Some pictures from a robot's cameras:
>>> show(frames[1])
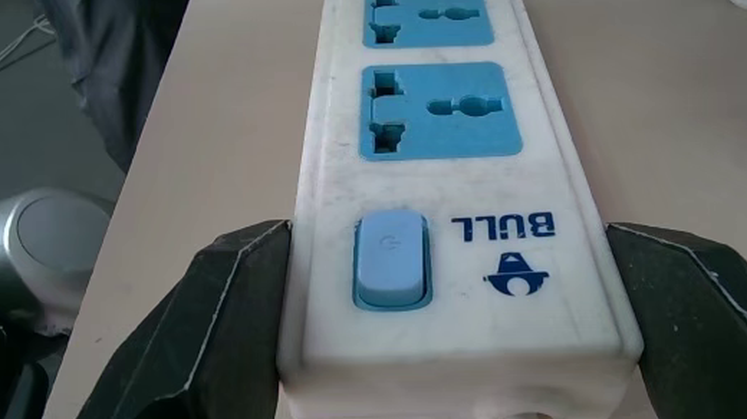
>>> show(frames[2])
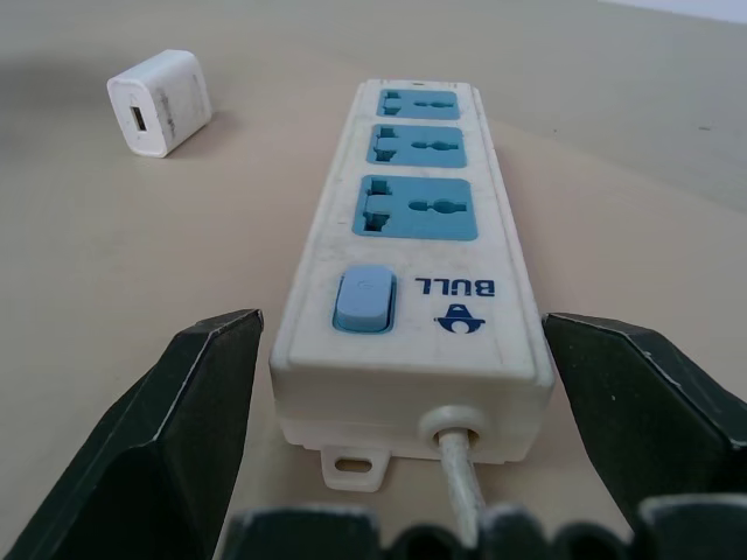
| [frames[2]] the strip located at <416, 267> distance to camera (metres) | 0.11 |
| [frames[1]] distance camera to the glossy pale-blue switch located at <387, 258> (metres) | 0.09 |
